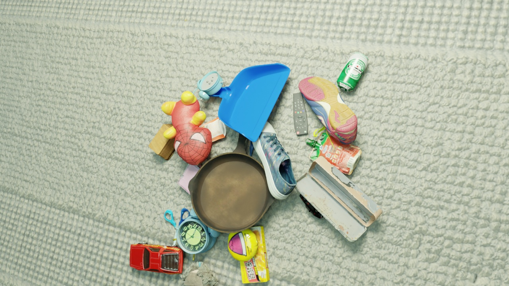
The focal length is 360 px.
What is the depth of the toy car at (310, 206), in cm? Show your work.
Opposite edges: (299, 196), (321, 218)
Physical size ≈ 8.5 cm
Size in pixels = √((321 − 299)² + (218 − 196)²) = 31 px
Distance from the camera = focal length × physical size / size in pixels = 360 × 8.5 / 31 = 98.7 cm
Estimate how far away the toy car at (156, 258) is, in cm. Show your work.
Opposite edges: (129, 255), (183, 261)
Physical size ≈ 16.5 cm
Size in pixels = √((183 − 129)² + (261 − 255)²) = 54 px
Distance from the camera = focal length × physical size / size in pixels = 360 × 16.5 / 54 = 110.0 cm
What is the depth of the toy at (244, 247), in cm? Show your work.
Opposite edges: (244, 229), (244, 261)
Physical size ≈ 8.7 cm
Size in pixels = 261 − 229 = 32 px
Distance from the camera = focal length × physical size / size in pixels = 360 × 8.7 / 32 = 97.9 cm
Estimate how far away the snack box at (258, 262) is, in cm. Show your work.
Opposite edges: (252, 226), (258, 282)
Physical size ≈ 15.9 cm
Size in pixels = √((258 − 252)² + (282 − 226)²) = 56 px
Distance from the camera = focal length × physical size / size in pixels = 360 × 15.9 / 56 = 102.2 cm
